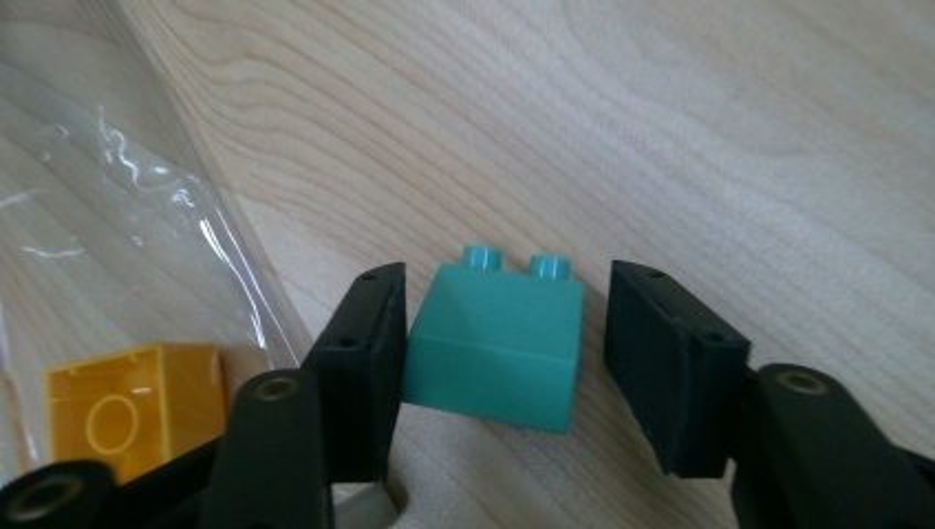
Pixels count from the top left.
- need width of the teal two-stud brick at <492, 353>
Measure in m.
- Approximately 0.028 m.
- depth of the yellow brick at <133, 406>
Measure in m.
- Somewhere near 0.108 m.
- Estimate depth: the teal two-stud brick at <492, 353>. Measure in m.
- The teal two-stud brick at <492, 353> sits about 0.087 m away.
